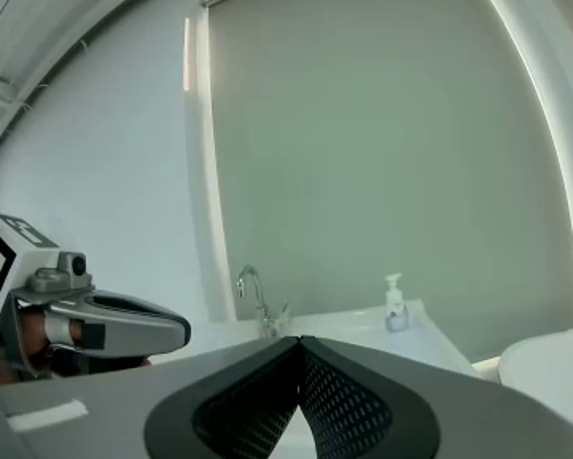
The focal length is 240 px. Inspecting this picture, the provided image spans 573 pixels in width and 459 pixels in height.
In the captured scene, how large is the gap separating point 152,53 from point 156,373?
1.537 m

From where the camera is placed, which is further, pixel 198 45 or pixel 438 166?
pixel 198 45

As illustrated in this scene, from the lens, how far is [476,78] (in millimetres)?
753

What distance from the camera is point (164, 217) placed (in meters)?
0.966

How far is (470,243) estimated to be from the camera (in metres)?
0.788

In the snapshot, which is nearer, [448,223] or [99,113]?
[448,223]

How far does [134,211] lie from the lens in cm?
102.6

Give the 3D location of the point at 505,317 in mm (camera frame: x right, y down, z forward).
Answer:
(890, 374, 739)

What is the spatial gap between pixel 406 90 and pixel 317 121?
0.404 m

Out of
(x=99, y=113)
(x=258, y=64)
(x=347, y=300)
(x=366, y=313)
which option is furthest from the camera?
(x=99, y=113)

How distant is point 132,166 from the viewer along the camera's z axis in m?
1.033

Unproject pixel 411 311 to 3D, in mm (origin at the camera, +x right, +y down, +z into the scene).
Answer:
(392, 263, 685)

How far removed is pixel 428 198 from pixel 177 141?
1053 mm

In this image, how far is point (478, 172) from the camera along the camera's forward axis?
30.44 inches

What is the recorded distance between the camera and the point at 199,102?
41.66 inches

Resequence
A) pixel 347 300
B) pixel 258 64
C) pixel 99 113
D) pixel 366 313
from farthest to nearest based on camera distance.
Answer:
pixel 99 113 > pixel 258 64 > pixel 347 300 > pixel 366 313

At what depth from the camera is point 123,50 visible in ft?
3.646

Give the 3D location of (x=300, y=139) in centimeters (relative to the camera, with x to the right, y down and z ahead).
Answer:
(5.4, -37.8, 97.1)

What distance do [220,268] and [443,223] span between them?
0.938 meters

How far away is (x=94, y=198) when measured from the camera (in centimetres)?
112.9

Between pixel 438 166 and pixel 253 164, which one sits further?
pixel 253 164

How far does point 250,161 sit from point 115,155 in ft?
2.402

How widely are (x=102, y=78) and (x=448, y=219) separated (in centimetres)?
202.0
